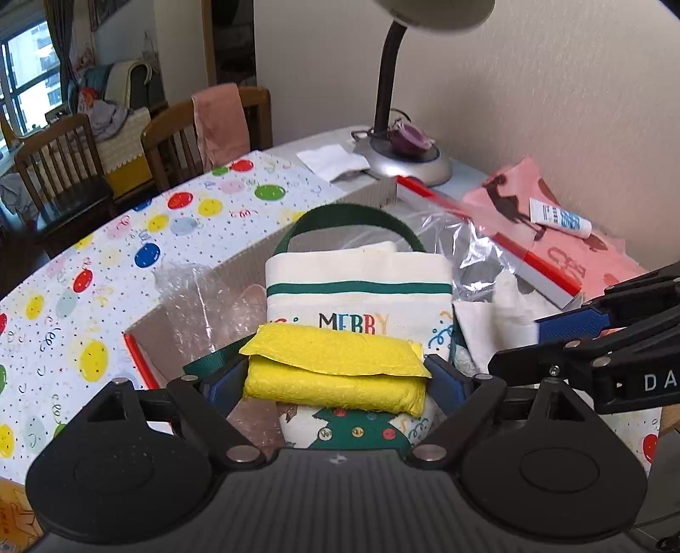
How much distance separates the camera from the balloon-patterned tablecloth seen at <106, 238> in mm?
approx. 375 mm
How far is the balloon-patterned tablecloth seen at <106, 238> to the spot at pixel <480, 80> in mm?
approx. 682 mm
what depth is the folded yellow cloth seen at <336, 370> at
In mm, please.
approx. 124 mm
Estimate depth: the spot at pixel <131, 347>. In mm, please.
approx. 161 mm
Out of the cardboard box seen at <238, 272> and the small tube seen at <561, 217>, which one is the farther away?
the small tube
